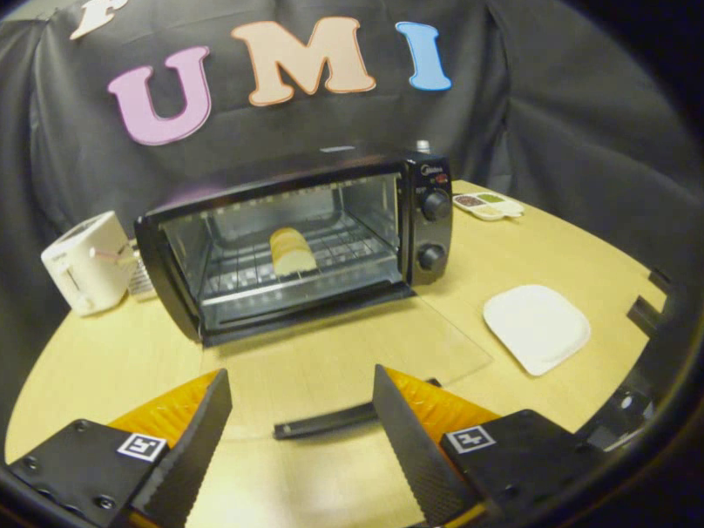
(1) the depth at the surface at x=226, y=316 (centimetres)? Round it. Number only.
Solution: 31
(2) camera to the surface at x=122, y=159 distance pls
Answer in centimetres. Round it. Number only.
Solution: 55
(3) From the camera, how far is the surface at x=192, y=389 (centimetres)? Round it. Number only.
Solution: 10
(4) Which is at a greater distance from the camera, the surface at x=341, y=328 or the dark door handle at pixel x=327, y=421?
Solution: surface at x=341, y=328
